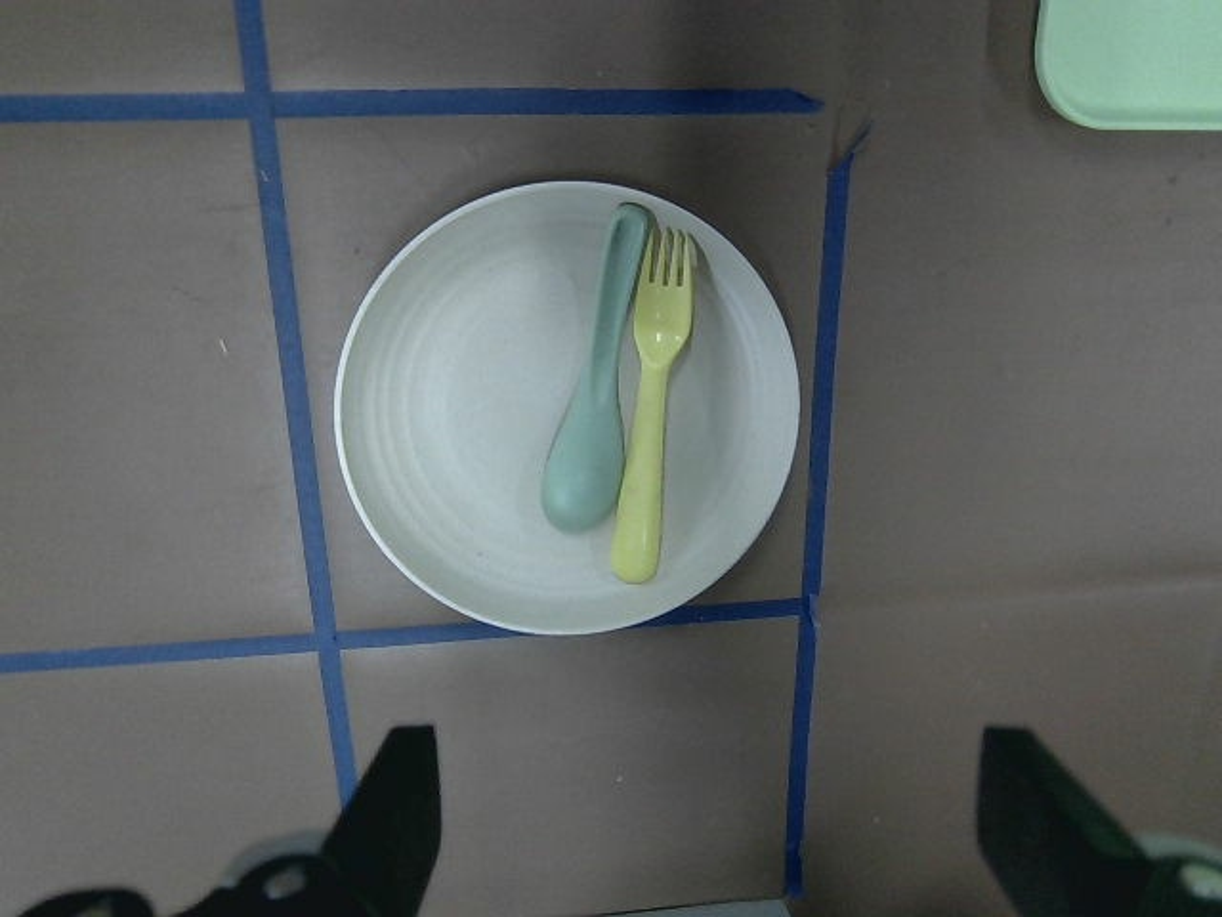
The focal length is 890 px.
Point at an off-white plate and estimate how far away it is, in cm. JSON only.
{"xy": [468, 335], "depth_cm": 39.0}
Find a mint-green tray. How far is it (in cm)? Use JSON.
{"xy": [1121, 65], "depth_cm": 38.9}
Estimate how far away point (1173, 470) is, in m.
0.47
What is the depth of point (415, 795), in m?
0.13
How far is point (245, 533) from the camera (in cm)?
40.8
